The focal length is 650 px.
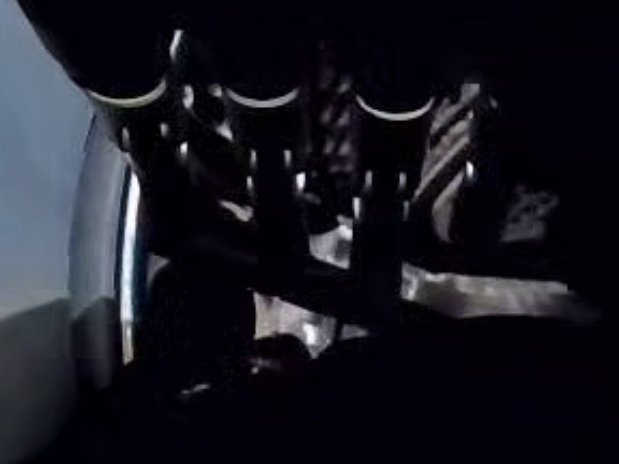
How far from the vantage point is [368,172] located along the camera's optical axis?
144 millimetres

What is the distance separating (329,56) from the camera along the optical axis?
115 mm

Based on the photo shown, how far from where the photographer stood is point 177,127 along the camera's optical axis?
148 millimetres

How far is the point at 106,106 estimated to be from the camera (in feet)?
0.417

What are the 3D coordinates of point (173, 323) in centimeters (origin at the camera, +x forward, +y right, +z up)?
(22.4, -4.5, -3.1)

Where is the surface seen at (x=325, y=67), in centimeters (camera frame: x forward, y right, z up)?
(12.1, 0.3, 2.8)

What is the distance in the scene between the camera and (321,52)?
0.372ft

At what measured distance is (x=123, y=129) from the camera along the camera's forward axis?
14.1 cm

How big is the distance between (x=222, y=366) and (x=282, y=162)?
7.3cm

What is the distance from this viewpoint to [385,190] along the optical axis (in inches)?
5.77

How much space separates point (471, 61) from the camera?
0.265 feet

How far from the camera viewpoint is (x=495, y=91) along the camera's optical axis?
3.17 inches

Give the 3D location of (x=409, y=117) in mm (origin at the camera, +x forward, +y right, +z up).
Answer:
(127, 19, 21)
